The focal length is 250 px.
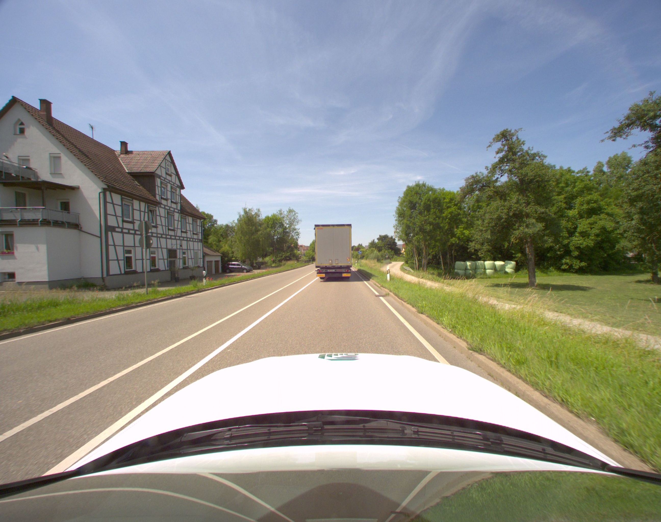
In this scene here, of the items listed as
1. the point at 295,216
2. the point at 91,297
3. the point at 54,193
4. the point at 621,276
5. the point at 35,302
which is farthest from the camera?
the point at 295,216

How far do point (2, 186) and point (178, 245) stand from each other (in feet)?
41.5

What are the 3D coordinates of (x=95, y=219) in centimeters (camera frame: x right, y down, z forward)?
(-1843, -302, 1899)

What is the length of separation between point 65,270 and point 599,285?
48158mm

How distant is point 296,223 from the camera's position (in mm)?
74622

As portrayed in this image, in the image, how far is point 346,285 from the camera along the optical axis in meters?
15.1

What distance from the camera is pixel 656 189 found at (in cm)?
1320

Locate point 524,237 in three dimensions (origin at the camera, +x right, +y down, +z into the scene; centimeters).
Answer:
(1629, -190, 2132)

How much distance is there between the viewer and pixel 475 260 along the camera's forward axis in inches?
1727

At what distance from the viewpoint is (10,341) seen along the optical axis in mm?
5044

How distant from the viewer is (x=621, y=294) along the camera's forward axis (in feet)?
64.3

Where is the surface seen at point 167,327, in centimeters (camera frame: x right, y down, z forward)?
(-397, 158, 584)

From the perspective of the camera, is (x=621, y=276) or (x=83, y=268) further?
(x=621, y=276)

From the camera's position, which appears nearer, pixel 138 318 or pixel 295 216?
pixel 138 318

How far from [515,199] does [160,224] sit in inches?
1366

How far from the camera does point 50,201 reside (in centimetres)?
1870

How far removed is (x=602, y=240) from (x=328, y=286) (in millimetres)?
47469

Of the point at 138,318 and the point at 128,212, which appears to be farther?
the point at 128,212

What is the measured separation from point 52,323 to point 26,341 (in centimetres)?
124

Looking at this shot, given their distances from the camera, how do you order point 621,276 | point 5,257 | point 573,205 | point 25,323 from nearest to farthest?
1. point 25,323
2. point 5,257
3. point 621,276
4. point 573,205

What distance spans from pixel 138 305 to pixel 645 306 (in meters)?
23.5

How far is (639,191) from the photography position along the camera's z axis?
12526 mm

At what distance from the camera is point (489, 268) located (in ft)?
122
